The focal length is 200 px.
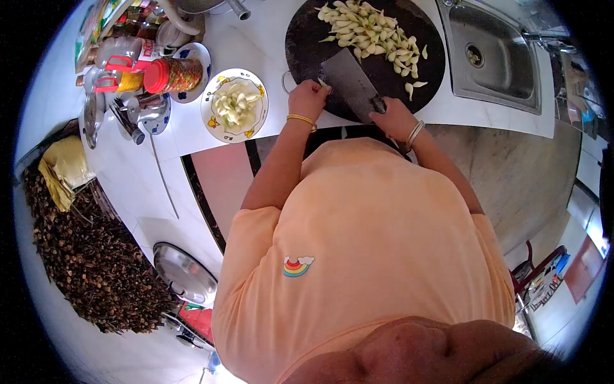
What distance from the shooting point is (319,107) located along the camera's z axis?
0.362 metres

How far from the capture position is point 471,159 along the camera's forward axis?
1.204 m

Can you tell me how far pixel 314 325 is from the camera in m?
0.148

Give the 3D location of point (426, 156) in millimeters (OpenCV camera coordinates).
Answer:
(208, -68, 318)

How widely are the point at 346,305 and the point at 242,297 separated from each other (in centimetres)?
10.9

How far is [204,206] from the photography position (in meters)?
0.700

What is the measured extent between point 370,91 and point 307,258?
0.330 meters

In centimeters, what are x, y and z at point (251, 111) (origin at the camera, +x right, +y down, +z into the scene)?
(-16.4, -21.4, 46.3)

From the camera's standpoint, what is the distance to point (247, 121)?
478 millimetres

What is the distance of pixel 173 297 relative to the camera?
69.39 inches

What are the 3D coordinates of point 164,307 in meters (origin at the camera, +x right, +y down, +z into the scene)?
(-2.122, 1.610, 1.791)

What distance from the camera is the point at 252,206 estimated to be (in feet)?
1.148

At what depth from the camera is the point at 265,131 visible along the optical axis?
50.6 centimetres

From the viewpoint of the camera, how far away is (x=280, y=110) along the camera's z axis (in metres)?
0.490
